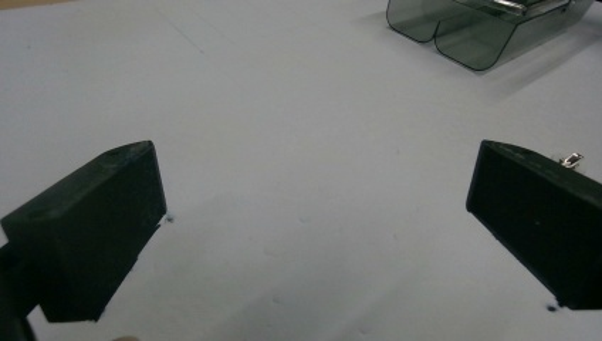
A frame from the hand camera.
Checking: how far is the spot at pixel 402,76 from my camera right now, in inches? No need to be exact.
10 inches
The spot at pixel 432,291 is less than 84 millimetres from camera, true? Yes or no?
no
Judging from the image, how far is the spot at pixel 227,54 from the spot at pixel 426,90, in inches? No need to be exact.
6 inches
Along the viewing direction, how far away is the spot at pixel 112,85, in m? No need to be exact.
0.21 metres
